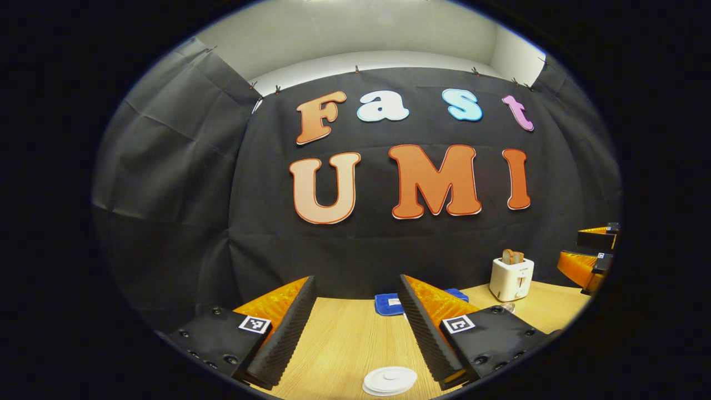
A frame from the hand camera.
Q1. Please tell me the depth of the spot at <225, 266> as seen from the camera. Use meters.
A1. 0.600

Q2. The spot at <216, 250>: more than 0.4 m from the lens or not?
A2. yes

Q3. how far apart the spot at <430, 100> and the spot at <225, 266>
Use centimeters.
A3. 129.3

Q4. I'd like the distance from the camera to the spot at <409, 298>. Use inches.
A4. 4.3

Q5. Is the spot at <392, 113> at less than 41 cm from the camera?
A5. no

